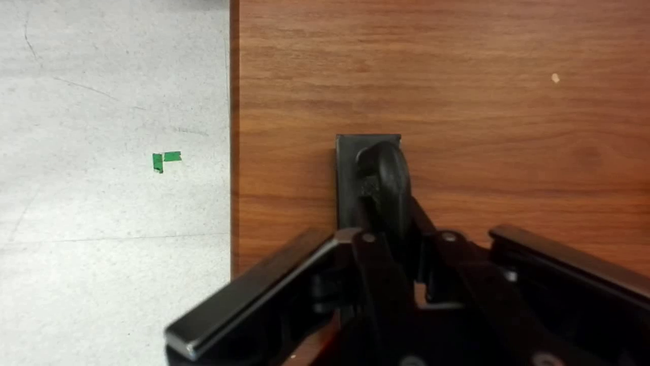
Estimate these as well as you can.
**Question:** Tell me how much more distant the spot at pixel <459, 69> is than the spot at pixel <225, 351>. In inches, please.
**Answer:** Depth difference is 5.4 in.

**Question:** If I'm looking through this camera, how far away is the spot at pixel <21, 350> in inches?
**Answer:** I'd say 37.8 in.

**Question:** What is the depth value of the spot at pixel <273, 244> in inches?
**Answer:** 8.7 in from the camera.

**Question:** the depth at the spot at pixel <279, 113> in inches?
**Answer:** 8.5 in from the camera.

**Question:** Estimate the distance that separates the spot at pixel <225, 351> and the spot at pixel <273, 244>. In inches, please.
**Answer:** That's roughly 5.5 in.

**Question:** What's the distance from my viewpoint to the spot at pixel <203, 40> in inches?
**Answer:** Depth: 35.9 in.

